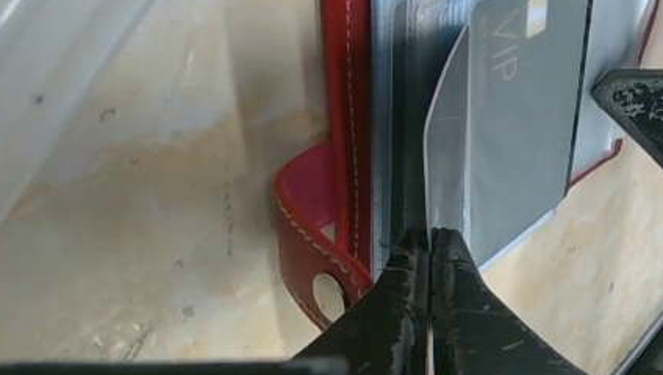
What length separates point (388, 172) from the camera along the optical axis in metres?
0.167

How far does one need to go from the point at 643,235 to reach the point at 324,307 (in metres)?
0.268

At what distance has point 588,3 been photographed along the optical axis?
0.207 meters

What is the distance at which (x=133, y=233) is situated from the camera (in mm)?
129

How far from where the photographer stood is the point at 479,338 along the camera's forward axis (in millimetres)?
85

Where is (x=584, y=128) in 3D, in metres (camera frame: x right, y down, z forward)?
(0.097, -0.022, 0.247)

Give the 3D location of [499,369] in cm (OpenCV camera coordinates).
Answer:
(1.9, 2.0, 7.5)

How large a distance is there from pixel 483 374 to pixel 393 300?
1.16 inches

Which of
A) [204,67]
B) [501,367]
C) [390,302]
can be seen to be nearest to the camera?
[501,367]

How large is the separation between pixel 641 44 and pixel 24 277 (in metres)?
0.232

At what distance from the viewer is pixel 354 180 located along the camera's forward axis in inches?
6.35

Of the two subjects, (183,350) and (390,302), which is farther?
(183,350)

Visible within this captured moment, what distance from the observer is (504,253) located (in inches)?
8.67

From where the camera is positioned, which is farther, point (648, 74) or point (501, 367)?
point (648, 74)

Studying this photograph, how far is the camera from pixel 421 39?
0.156m

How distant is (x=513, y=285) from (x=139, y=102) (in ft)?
0.577

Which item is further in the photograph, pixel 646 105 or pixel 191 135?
pixel 646 105

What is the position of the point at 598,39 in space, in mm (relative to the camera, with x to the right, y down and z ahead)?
(92, -51, 221)

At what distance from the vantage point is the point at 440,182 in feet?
0.596

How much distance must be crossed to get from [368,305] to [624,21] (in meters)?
0.184

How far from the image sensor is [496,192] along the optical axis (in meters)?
0.204

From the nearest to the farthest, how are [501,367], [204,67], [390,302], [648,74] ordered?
[501,367] < [390,302] < [204,67] < [648,74]
